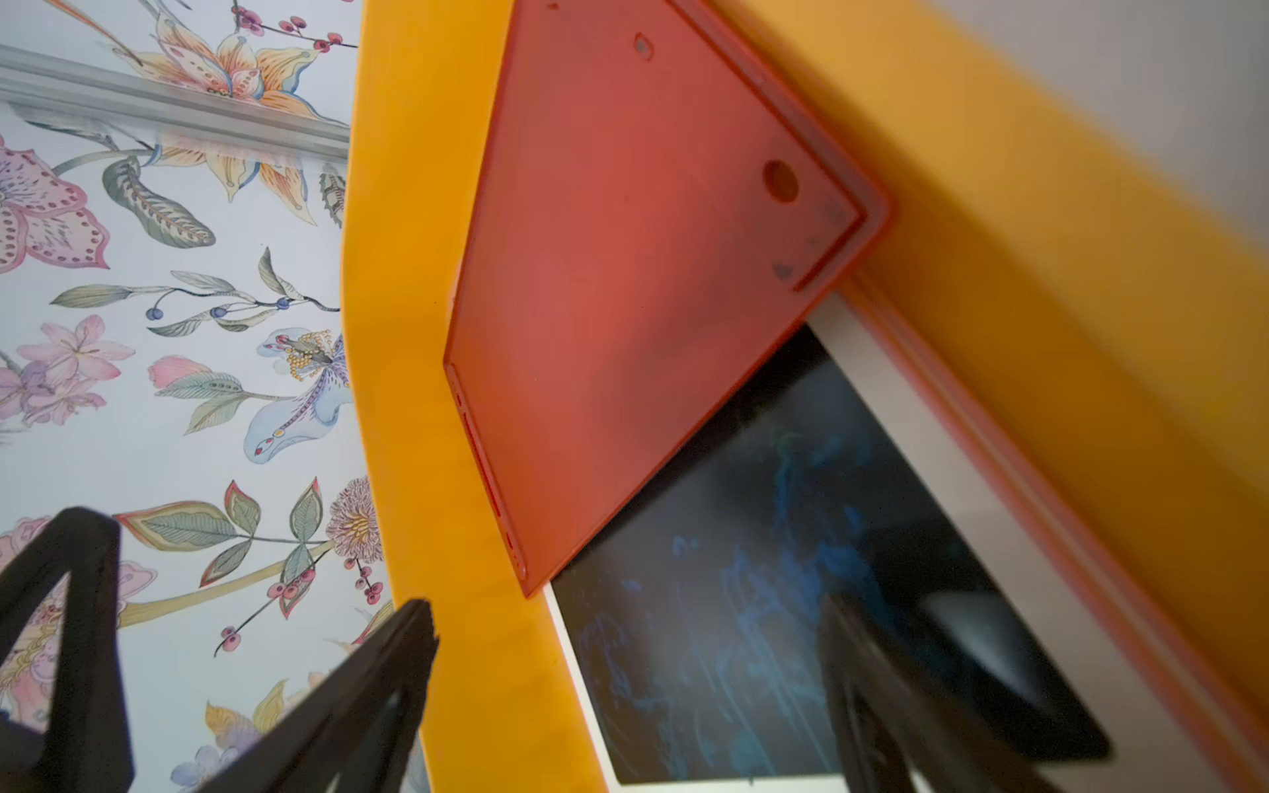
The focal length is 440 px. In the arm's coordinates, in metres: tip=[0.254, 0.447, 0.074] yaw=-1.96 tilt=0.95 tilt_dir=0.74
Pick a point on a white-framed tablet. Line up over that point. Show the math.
White-framed tablet: pixel (755, 583)
Spot straight below the gripper: (745, 569)
Gap right in the picture: about 0.003 m
Gap up in the picture: about -0.002 m
Picture right, in the arm's axes = (cos(yaw), sin(yaw)) = (cos(-1.96), sin(-1.96)) = (-0.379, -0.925)
Picture up, in the arm's axes = (-sin(yaw), cos(yaw)) = (0.925, -0.379)
Move = gap right * picture right + gap up * picture up = 0.003 * (-0.379, -0.925) + (-0.002) * (0.925, -0.379) = (-0.003, -0.002) m
Target = tip + move = (0.254, 0.447) + (-0.003, -0.002) = (0.251, 0.445) m
Distance to move = sqrt((-0.003)^2 + (-0.002)^2) = 0.004 m
Lined up to begin with (within 0.02 m)? 0.004 < 0.02, so yes
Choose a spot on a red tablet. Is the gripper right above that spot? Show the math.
Red tablet: pixel (638, 274)
Spot straight below the gripper: (745, 569)
Gap right in the picture: about -0.030 m
Gap up in the picture: about 0.075 m
Picture right, in the arm's axes = (cos(yaw), sin(yaw)) = (cos(-1.96), sin(-1.96)) = (-0.379, -0.925)
Picture up, in the arm's axes = (-sin(yaw), cos(yaw)) = (0.925, -0.379)
Move = gap right * picture right + gap up * picture up = -0.030 * (-0.379, -0.925) + 0.075 * (0.925, -0.379) = (0.081, -0.001) m
Target = tip + move = (0.254, 0.447) + (0.081, -0.001) = (0.335, 0.446) m
Distance to move = sqrt(0.081^2 + (-0.001)^2) = 0.081 m
Lined up (within 0.02 m)? 0.081 >= 0.02, so no
